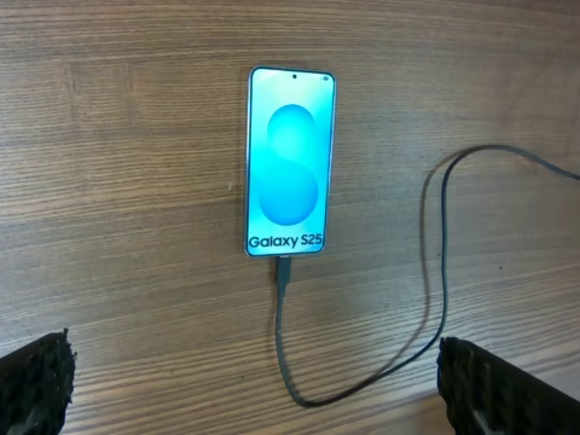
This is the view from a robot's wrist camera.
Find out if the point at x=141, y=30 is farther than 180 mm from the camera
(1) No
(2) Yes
2
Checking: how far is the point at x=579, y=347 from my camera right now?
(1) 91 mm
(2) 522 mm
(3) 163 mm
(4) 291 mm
2
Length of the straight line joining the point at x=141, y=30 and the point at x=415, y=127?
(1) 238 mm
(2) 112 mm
1
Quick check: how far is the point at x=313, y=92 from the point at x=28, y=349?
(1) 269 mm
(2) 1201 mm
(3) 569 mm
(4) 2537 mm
1
